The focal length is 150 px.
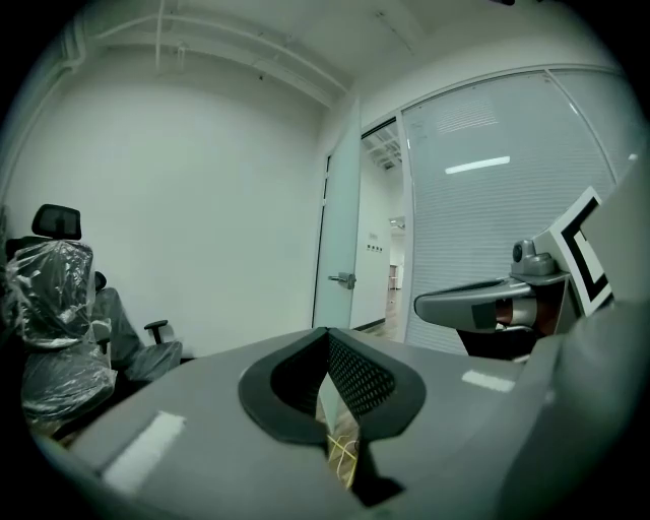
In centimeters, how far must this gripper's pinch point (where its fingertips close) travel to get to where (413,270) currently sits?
83.2

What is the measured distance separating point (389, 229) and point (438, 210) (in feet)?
7.865

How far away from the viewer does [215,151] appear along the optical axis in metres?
1.029

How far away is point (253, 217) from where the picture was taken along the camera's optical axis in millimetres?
1268

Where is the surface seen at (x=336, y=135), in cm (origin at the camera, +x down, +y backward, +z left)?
(-134.2, -142.1, -11.5)

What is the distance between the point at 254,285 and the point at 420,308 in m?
1.363

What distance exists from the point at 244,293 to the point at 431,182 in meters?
1.587

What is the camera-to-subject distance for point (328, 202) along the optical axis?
58.67 inches

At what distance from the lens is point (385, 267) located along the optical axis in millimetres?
2889

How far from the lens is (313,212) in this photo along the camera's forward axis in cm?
161.1

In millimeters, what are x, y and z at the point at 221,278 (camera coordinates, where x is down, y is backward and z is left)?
(174, -1110, 853)

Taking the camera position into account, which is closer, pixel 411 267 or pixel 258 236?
pixel 411 267

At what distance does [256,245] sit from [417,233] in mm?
1240

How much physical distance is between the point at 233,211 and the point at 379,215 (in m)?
2.459

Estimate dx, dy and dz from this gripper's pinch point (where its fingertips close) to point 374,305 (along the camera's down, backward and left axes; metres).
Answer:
(0.833, -2.599, -0.884)

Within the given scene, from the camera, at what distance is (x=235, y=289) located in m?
1.170

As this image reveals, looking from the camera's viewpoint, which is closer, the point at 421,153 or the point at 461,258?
the point at 461,258

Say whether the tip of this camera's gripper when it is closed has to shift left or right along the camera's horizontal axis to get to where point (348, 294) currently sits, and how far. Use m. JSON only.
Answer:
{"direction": "right", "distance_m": 0.095}

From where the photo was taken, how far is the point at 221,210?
110.5cm

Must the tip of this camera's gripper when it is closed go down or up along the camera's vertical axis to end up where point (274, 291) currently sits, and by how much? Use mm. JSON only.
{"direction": "down", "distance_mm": 268}

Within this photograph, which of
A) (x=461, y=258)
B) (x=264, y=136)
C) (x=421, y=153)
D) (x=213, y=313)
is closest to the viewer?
(x=461, y=258)

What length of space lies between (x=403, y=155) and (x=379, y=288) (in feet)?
7.757

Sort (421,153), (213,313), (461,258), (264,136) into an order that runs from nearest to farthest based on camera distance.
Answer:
(461,258) → (421,153) → (213,313) → (264,136)

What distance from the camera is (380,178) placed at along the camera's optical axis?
2.854 metres

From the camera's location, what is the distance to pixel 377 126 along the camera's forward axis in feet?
3.404

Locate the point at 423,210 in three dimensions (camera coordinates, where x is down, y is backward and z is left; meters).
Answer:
(-0.269, -0.774, -0.554)
